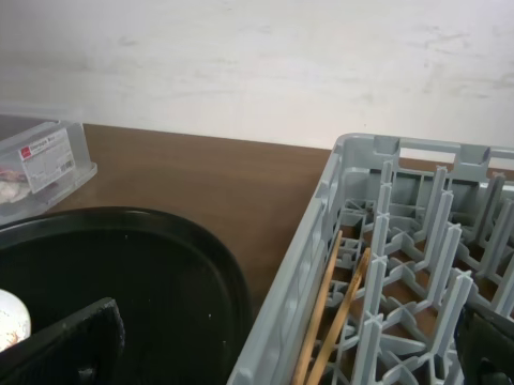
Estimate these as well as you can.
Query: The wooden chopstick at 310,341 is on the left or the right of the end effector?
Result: Right
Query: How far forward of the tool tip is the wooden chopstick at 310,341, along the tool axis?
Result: Approximately 11.5 cm
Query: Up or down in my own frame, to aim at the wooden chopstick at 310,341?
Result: Down
